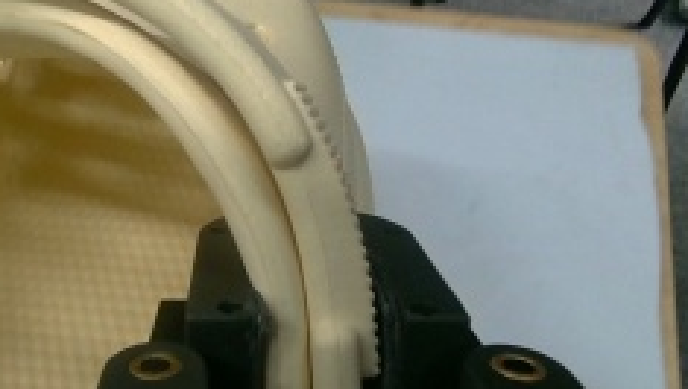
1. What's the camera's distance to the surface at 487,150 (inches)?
12.7 inches
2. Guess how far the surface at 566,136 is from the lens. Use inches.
13.0 inches
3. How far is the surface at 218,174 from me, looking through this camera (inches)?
3.2 inches
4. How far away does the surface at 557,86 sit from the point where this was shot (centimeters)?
35.4 centimeters
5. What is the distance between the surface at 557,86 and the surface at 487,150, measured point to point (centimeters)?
6.1 centimeters
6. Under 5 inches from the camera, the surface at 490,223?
no
